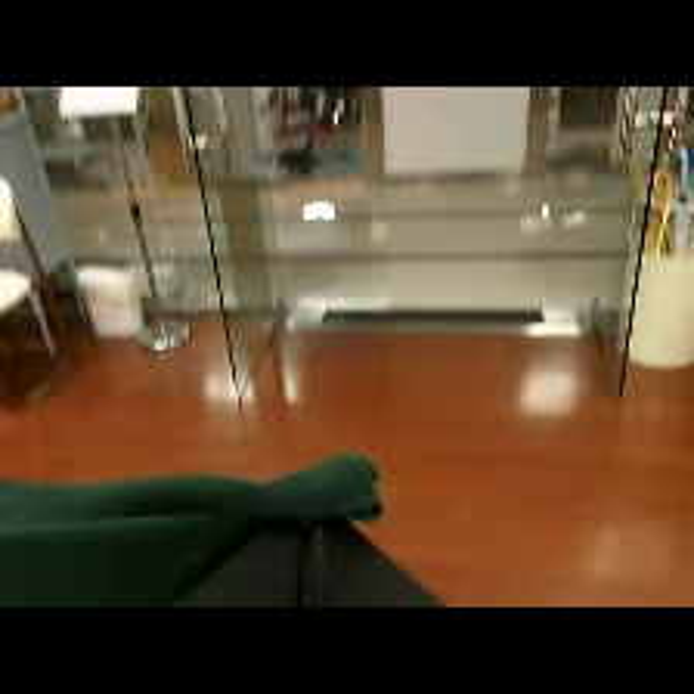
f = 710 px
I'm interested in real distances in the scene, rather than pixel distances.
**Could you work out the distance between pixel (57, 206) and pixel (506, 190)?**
0.89 metres

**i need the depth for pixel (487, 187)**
1.32 metres

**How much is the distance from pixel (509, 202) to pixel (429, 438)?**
0.52 metres

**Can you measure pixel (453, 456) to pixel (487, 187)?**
0.57 metres

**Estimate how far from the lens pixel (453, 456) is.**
1.03 metres

